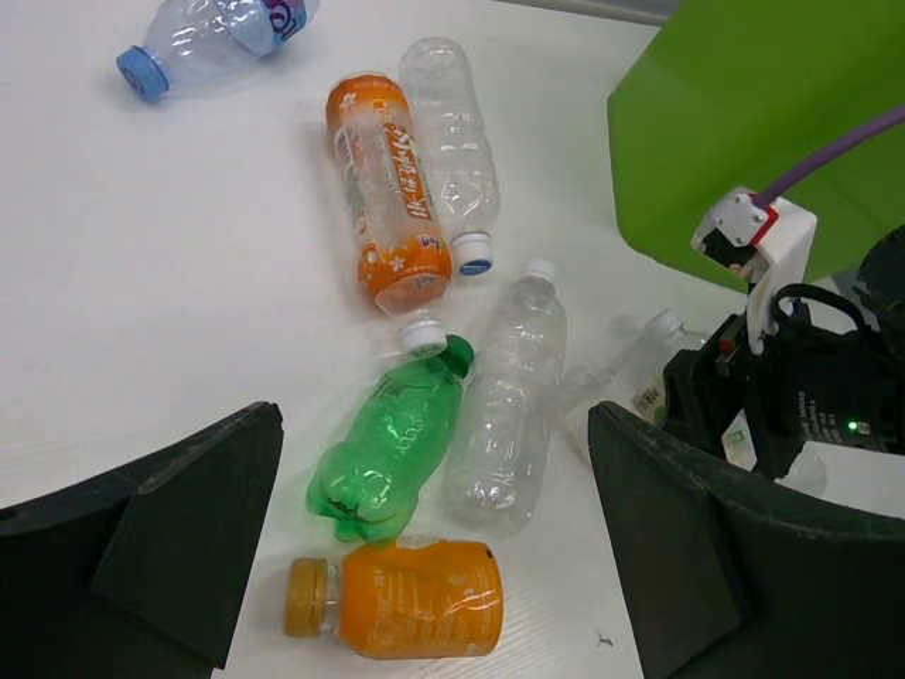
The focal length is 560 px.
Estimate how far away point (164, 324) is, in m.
0.347
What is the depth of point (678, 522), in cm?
9.1
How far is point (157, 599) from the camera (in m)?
0.089
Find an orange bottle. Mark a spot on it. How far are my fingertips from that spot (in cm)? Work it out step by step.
Where the fingertips would meet: pixel (434, 408), depth ≈ 14.9 cm
Orange bottle: pixel (419, 597), depth ≈ 29.4 cm
Forward = object depth - fingertip depth = 29.4 - 14.9 = 14.5 cm
Right of the fingertips ≈ -1.4 cm
Down from the fingertips ≈ 11.7 cm
Total distance = sqrt(forward^2 + right^2 + down^2) = sqrt(14.5^2 + (-1.4)^2 + 11.7^2) = 18.7 cm
